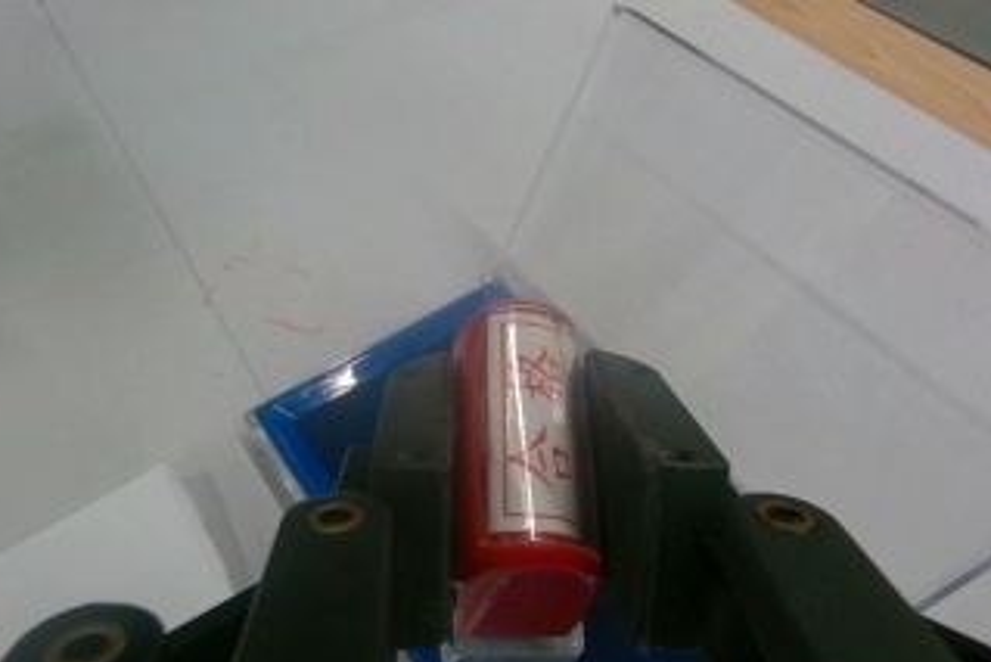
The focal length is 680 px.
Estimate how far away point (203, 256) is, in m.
0.234
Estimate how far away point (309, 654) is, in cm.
5.4
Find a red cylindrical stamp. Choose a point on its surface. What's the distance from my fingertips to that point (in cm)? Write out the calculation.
Where the fingertips would meet: pixel (511, 424), depth ≈ 11.2 cm
Red cylindrical stamp: pixel (526, 557), depth ≈ 8.2 cm
Forward = object depth - fingertip depth = 8.2 - 11.2 = -3.0 cm
Right of the fingertips ≈ -0.1 cm
Down from the fingertips ≈ 1.4 cm
Straight-line distance = √(forward² + right² + down²) = √((-3.0)² + (-0.1)² + 1.4²) = 3.3 cm
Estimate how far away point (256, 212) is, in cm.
24.7
